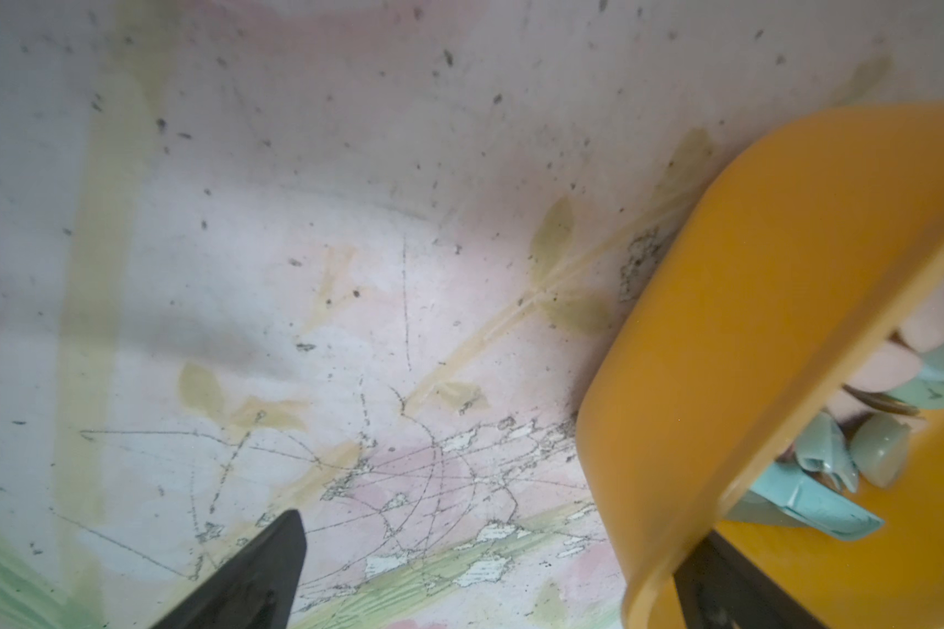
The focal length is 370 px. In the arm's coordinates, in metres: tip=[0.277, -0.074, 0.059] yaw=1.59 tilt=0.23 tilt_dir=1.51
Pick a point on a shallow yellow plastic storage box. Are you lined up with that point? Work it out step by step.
Shallow yellow plastic storage box: pixel (850, 209)
Where the gripper would land: (460, 407)
Gap right in the picture ≈ 0.067 m
Gap up in the picture ≈ 0.074 m
Picture right, in the arm's axes = (cos(yaw), sin(yaw)) = (cos(1.59), sin(1.59)) = (-0.019, 1.000)
Picture up, in the arm's axes = (-sin(yaw), cos(yaw)) = (-1.000, -0.019)
Move = gap right × picture right + gap up × picture up = 0.067 × (-0.019, 1.000) + 0.074 × (-1.000, -0.019) = (-0.075, 0.066) m
Goal = tip + move = (0.277, -0.074) + (-0.075, 0.066) = (0.202, -0.008) m
Length of the move = √((-0.075)² + 0.066²) = 0.100 m
Lined up (within 0.02 m)? 0.100 ≥ 0.02, so no
